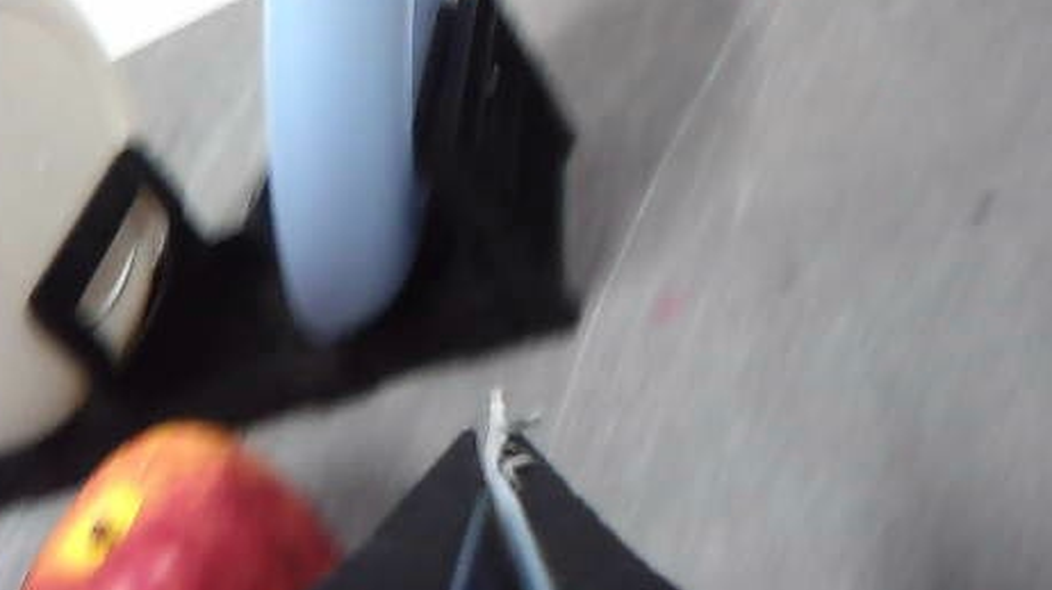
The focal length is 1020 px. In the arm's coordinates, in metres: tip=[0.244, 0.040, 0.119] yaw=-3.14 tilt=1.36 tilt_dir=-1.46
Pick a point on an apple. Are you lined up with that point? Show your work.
Apple: at (169, 543)
Where the gripper would land if lowered vertically: below the image
Offset right in the image ≈ -0.109 m
Offset up in the image ≈ 0.064 m
Image right, in the arm's axes = (cos(yaw), sin(yaw)) = (cos(-3.14), sin(-3.14)) = (-1.000, -0.002)
Image up, in the arm's axes = (-sin(yaw), cos(yaw)) = (0.002, -1.000)
Move = offset right · image right + offset up · image up = -0.109 · (-1.000, -0.002) + 0.064 · (0.002, -1.000) = (0.109, -0.064) m
Target = tip + move = (0.244, 0.040) + (0.109, -0.064) = (0.353, -0.024) m
Distance to move = √(0.109² + (-0.064)²) = 0.126 m
Lined up (within 0.02 m)? 0.126 ≥ 0.02, so no
